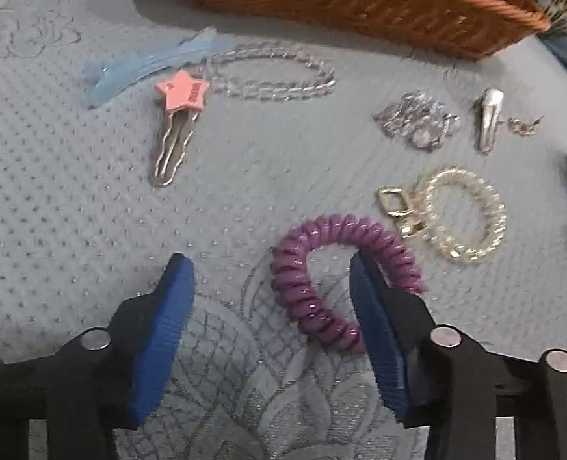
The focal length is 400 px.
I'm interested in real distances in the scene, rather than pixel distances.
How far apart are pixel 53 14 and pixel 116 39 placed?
0.056 meters

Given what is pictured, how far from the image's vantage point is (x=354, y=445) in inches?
4.54

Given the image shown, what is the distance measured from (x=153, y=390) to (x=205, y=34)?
6.46 inches

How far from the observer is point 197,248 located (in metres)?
0.136

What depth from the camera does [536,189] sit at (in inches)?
8.04

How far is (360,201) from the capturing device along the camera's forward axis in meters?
0.165

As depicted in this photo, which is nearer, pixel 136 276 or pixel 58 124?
pixel 136 276

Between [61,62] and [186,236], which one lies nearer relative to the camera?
[186,236]

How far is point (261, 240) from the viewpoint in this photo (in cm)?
14.4

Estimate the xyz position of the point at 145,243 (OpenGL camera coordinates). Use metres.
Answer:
(-0.047, -0.006, -0.132)

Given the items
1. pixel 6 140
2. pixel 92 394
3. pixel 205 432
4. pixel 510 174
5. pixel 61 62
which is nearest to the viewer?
pixel 92 394

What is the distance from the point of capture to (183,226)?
138 millimetres

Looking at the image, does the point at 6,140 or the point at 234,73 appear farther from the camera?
the point at 234,73

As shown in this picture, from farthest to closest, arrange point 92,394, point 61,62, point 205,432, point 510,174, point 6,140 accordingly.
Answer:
point 510,174 > point 61,62 > point 6,140 > point 205,432 > point 92,394

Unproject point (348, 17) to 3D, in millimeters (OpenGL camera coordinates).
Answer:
(43, 133, -225)

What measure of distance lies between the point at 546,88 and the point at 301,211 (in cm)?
31.6

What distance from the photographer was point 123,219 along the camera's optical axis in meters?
0.134

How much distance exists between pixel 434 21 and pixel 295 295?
8.13 inches

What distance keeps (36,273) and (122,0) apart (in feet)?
0.594

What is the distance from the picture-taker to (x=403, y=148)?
191 mm

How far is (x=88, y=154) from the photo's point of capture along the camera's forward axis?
0.143 meters

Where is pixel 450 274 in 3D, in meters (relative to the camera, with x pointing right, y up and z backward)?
(0.069, -0.020, -0.157)

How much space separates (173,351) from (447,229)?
0.128 meters
